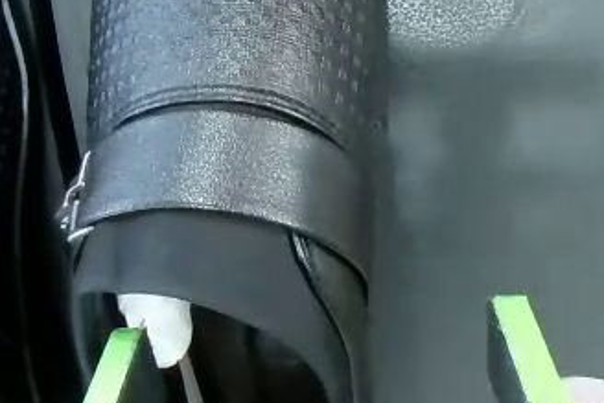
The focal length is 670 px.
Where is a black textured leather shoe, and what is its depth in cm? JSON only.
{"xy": [238, 85], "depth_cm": 13.8}
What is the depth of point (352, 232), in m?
0.140
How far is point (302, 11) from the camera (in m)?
0.147
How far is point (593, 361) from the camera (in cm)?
21.3
